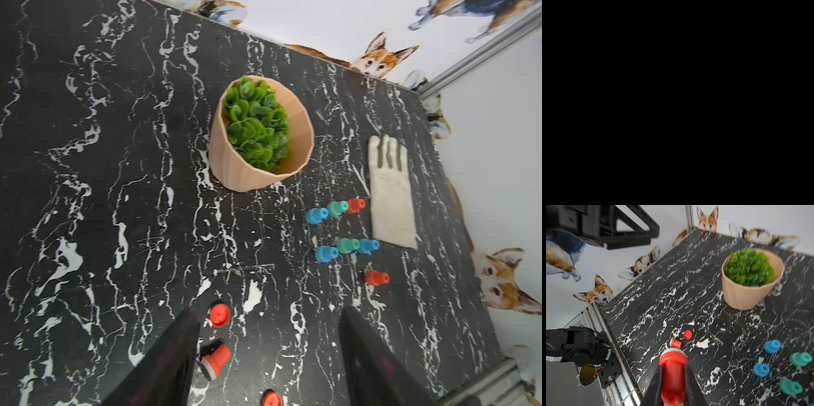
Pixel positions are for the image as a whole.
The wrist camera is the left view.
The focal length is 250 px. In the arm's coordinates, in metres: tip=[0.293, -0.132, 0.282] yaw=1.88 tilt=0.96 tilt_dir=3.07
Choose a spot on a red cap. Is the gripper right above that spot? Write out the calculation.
Red cap: pixel (219, 314)
Spot straight below the gripper: (173, 299)
Error right in the image ≈ 0.061 m
Error up in the image ≈ -0.019 m
Image right, in the arm's axes = (cos(yaw), sin(yaw)) = (cos(1.88), sin(1.88)) = (-0.304, 0.953)
Image up, in the arm's axes = (-sin(yaw), cos(yaw)) = (-0.953, -0.304)
Move = error right · image right + error up · image up = 0.061 · (-0.304, 0.953) + (-0.019) · (-0.953, -0.304) = (0.000, 0.064) m
Goal = tip + move = (0.293, -0.132) + (0.000, 0.064) = (0.293, -0.068) m
Length of the move = √(0.000² + 0.064²) = 0.064 m
Lined up (within 0.02 m)? 0.064 ≥ 0.02, so no
